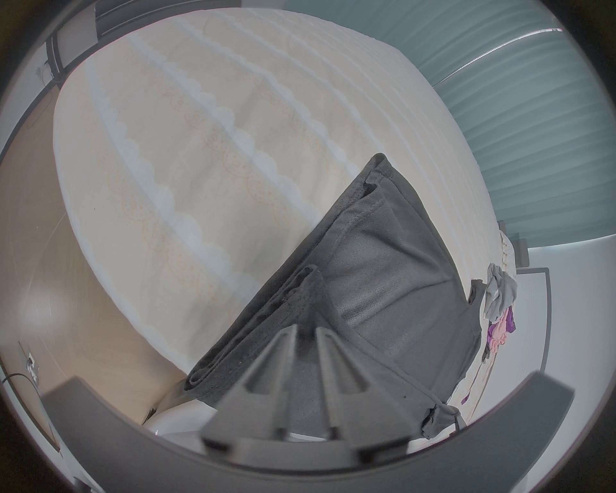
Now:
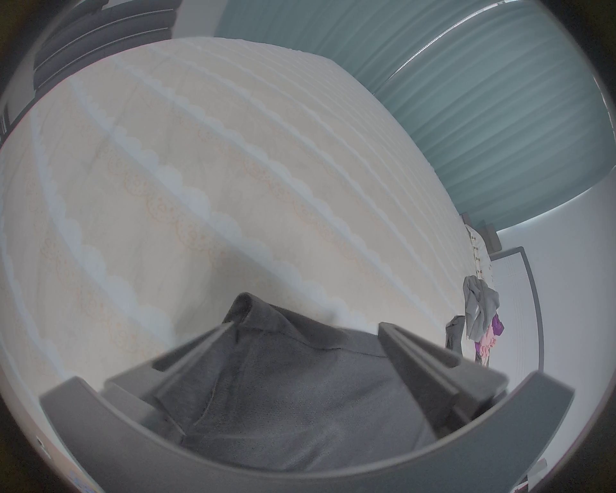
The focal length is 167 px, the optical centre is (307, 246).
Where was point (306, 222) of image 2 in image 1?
[399, 146]
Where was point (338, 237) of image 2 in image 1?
[413, 162]
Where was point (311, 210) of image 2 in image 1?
[401, 142]
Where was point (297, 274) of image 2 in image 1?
[396, 165]
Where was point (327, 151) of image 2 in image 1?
[406, 117]
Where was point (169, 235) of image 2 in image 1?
[343, 119]
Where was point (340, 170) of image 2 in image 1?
[413, 130]
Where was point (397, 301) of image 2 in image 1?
[442, 221]
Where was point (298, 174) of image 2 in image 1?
[394, 122]
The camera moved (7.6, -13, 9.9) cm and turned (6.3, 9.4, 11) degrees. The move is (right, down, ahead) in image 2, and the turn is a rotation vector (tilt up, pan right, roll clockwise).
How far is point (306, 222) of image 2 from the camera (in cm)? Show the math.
Match in image 1: (399, 146)
Lens distortion: too large to triangulate
Depth ≈ 15.3 cm
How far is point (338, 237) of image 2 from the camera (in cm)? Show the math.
Match in image 1: (413, 162)
Lens distortion: too large to triangulate
Depth ≈ 16.9 cm
